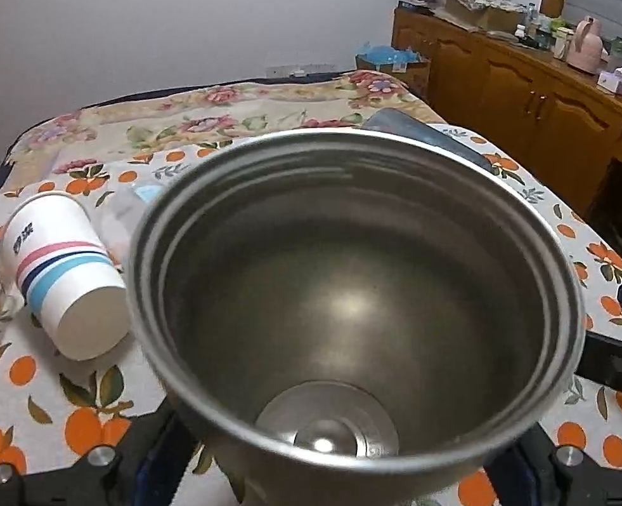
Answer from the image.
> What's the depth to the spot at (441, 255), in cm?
11.0 cm.
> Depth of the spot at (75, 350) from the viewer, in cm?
17.4 cm.
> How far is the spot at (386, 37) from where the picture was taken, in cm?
211.2 cm.
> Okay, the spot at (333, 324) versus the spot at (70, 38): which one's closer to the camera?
The spot at (333, 324).
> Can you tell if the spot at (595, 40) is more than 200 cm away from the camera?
No.
